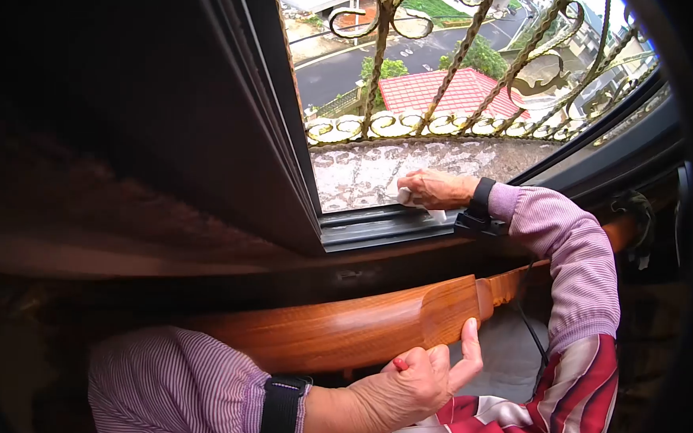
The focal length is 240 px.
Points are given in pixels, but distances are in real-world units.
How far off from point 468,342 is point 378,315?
0.086 metres

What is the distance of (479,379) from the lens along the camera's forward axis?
0.536 meters

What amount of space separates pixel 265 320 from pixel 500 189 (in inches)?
12.58

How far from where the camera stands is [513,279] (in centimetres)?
29.8

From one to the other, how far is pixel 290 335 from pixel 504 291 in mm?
306

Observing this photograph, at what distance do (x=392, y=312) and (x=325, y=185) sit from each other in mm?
351

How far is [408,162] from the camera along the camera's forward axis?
19.95 inches

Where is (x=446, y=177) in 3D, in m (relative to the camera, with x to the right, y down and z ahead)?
(0.151, -0.059, 0.344)

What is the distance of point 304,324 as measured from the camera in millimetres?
165

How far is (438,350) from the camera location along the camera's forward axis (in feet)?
0.525

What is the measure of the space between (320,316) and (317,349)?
2.5cm

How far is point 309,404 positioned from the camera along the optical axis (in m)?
0.122

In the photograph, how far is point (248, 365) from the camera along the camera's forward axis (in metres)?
0.131

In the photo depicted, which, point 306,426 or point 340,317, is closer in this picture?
point 306,426

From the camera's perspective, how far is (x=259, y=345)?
0.507ft

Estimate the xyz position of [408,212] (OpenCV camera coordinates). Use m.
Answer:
(0.127, -0.008, 0.484)

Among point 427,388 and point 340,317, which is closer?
point 427,388

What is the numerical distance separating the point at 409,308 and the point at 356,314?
1.60 inches

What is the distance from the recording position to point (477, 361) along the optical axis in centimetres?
15.0

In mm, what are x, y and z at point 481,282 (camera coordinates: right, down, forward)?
(144, 67, 221)
